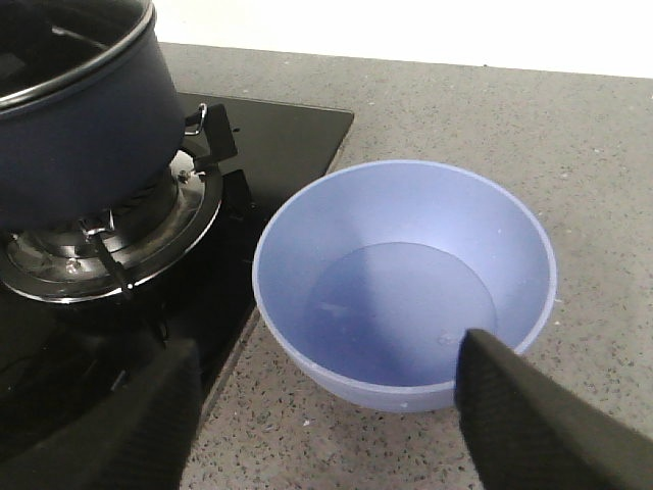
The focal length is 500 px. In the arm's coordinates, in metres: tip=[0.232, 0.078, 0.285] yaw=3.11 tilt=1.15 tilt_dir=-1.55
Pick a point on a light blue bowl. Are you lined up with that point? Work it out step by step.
Light blue bowl: at (389, 257)
Going straight down, the gripper lands: below the image
Offset right in the image: about 0.024 m
Offset up in the image: about 0.160 m
Image right, in the arm's axes = (cos(yaw), sin(yaw)) = (cos(3.11), sin(3.11)) = (-1.000, 0.032)
Image up, in the arm's axes = (-sin(yaw), cos(yaw)) = (-0.032, -1.000)
Move = offset right * image right + offset up * image up = 0.024 * (-1.000, 0.032) + 0.160 * (-0.032, -1.000) = (-0.029, -0.159) m
Goal = tip + move = (0.232, 0.078) + (-0.029, -0.159) = (0.203, -0.081) m
Distance to move = sqrt((-0.029)^2 + (-0.159)^2) = 0.162 m
Lined up (within 0.02 m)? 0.162 >= 0.02, so no
